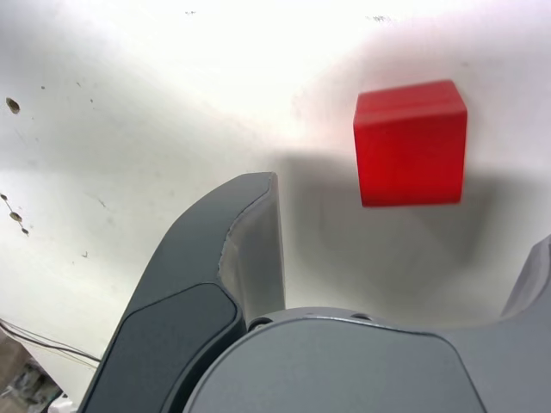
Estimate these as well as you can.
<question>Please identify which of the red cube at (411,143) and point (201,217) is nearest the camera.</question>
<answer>point (201,217)</answer>
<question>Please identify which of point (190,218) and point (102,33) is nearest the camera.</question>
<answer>point (190,218)</answer>
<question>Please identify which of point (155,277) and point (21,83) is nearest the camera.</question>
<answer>point (155,277)</answer>
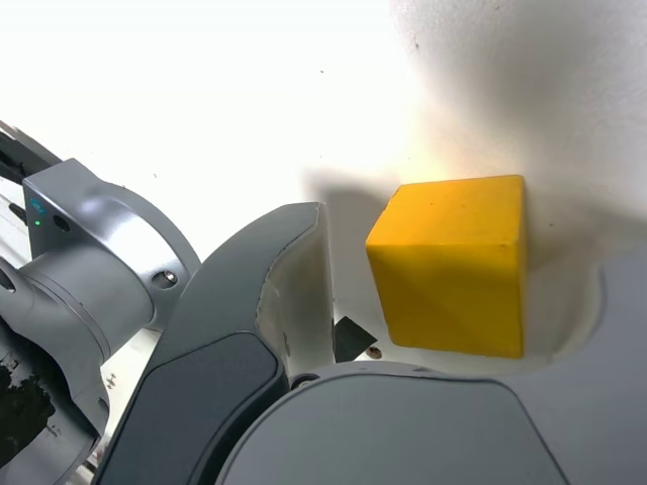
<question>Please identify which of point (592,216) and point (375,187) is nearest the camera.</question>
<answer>point (592,216)</answer>
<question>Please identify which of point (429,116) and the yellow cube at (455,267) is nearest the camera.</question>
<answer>yellow cube at (455,267)</answer>
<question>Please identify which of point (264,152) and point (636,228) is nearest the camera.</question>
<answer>point (636,228)</answer>
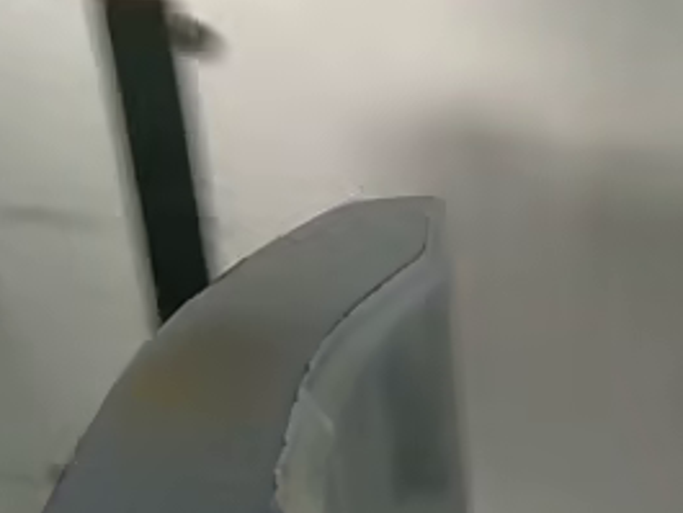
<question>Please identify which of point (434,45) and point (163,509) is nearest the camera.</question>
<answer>point (163,509)</answer>
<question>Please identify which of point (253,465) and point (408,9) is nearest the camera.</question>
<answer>point (253,465)</answer>
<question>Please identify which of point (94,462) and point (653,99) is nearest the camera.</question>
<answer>point (94,462)</answer>
